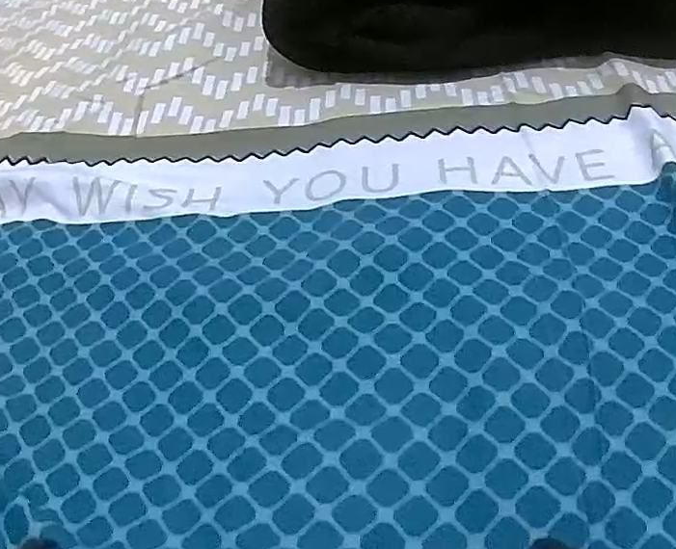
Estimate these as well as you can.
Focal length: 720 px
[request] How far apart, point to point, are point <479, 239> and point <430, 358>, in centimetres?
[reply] 5.2 centimetres
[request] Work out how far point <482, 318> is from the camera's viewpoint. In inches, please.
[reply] 8.3 inches
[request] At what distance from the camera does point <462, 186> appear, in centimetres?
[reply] 25.6 centimetres
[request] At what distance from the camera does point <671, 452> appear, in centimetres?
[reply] 16.9 centimetres
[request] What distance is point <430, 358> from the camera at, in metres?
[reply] 0.204 metres
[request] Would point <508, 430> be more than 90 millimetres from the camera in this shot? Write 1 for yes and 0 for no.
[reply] 1
